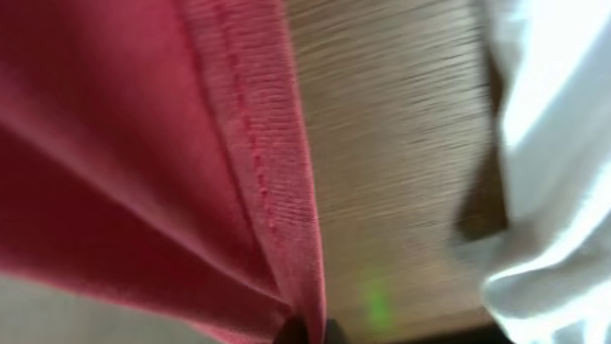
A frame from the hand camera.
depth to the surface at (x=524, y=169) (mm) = 143
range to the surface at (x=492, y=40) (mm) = 113
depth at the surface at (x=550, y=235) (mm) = 142
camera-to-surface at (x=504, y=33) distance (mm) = 105
